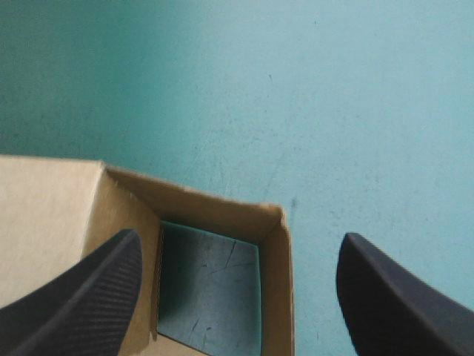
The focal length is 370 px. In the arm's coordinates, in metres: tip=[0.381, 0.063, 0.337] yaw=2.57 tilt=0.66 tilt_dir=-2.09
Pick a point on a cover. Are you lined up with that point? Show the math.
Cover: pixel (211, 290)
Going straight down, the gripper lands at: (245, 267)
Error right in the image ~ -0.032 m
Error up in the image ~ -0.022 m
Image right, in the arm's axes = (cos(yaw), sin(yaw)) = (cos(2.57), sin(2.57)) = (-0.841, 0.541)
Image up, in the arm's axes = (-sin(yaw), cos(yaw)) = (-0.541, -0.841)
Move = error right * image right + error up * image up = -0.032 * (-0.841, 0.541) + (-0.022) * (-0.541, -0.841) = (0.039, 0.001) m
Goal = tip + move = (0.381, 0.063) + (0.039, 0.001) = (0.420, 0.064) m
Distance to move = sqrt(0.039**2 + 0.001**2) = 0.039 m
Lined up (within 0.02 m)? 0.039 >= 0.02, so no
